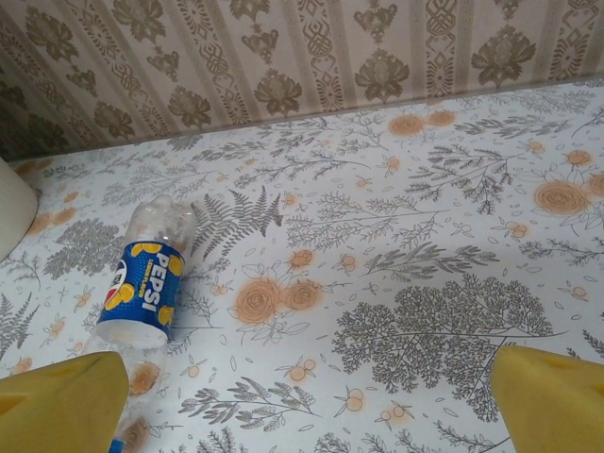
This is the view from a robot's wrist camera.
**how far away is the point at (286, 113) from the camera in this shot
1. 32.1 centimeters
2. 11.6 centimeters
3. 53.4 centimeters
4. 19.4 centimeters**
3

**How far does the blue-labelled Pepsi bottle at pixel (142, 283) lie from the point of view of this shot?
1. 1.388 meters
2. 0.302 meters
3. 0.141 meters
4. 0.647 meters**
2

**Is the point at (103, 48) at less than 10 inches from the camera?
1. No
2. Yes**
1

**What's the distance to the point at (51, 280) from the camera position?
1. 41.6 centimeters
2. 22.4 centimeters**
1

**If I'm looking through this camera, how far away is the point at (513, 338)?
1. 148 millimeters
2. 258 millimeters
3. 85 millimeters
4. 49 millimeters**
2

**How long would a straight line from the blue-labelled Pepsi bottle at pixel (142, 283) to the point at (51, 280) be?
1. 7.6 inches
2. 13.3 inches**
1

